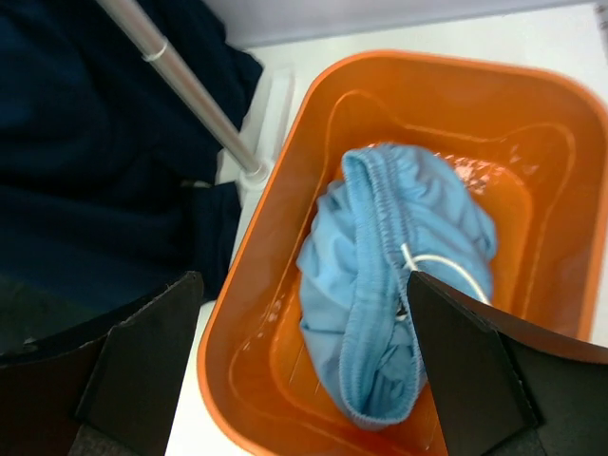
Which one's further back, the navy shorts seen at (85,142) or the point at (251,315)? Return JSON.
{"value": "point at (251,315)"}
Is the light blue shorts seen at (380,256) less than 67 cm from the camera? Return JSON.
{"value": true}
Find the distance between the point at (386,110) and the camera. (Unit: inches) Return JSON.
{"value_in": 17.3}
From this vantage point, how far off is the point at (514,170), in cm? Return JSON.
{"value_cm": 44.0}
